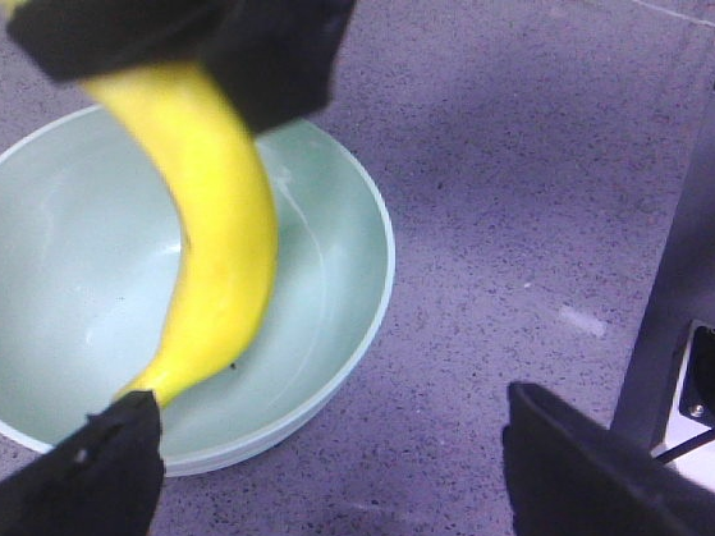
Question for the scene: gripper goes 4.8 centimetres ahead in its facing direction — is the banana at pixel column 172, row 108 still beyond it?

Yep

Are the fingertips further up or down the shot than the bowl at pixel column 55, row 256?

Down

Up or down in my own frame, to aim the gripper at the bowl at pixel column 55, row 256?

Down

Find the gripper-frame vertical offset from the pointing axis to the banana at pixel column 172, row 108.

Up: 5.2 centimetres

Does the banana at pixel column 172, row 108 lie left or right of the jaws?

left

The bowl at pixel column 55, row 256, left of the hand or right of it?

left

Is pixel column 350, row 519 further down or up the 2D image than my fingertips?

Down

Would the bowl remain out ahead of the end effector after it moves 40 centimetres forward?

Nope

